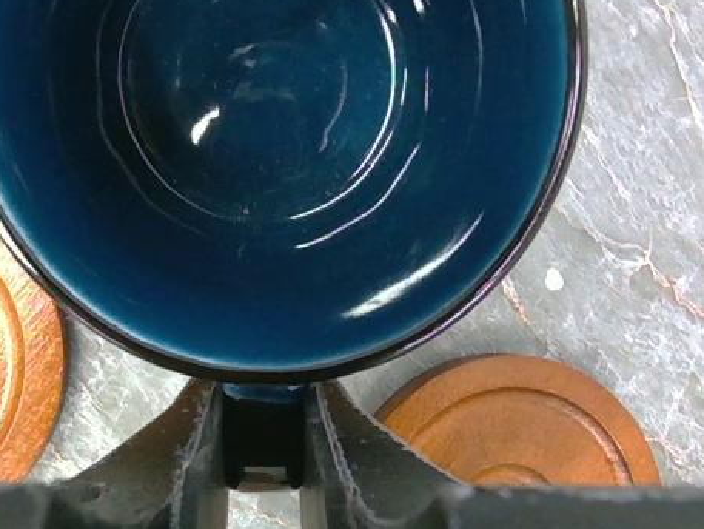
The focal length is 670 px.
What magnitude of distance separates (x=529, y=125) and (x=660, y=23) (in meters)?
0.166

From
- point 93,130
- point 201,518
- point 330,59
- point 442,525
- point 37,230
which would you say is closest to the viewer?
point 442,525

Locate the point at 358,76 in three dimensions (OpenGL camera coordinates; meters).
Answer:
(0.001, 0.038, -0.138)

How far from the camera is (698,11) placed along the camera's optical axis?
256 millimetres

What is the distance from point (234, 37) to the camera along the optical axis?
133 millimetres

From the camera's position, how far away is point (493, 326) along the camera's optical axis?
0.227m

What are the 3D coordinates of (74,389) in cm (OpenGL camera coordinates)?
(-8.2, -3.7, -18.8)

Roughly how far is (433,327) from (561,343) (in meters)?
0.140

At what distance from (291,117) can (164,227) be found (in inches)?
1.38

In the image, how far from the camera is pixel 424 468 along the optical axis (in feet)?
0.271

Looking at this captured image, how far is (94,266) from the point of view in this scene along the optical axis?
10.4 centimetres

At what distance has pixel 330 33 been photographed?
137mm

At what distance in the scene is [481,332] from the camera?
0.226 meters

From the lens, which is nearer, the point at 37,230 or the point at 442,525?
the point at 442,525

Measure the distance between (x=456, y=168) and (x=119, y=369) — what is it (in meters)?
0.121

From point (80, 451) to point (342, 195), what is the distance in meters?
0.116

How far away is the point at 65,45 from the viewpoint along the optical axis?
4.31 inches

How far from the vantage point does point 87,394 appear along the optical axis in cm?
18.9

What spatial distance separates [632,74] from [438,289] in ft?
0.569

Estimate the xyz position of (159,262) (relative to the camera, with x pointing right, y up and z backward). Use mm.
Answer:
(-35, 0, -116)

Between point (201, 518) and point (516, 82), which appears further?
point (516, 82)

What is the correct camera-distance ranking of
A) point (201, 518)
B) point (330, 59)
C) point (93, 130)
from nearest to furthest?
1. point (201, 518)
2. point (93, 130)
3. point (330, 59)

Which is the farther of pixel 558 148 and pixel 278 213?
pixel 278 213
